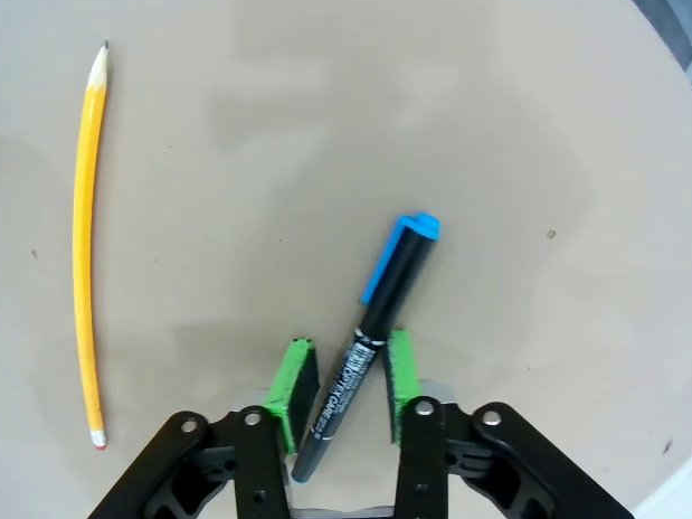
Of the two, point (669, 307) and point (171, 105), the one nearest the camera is point (171, 105).
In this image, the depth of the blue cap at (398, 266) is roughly 13 cm.
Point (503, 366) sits 16 cm from the camera.
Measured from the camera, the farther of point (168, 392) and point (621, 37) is point (168, 392).
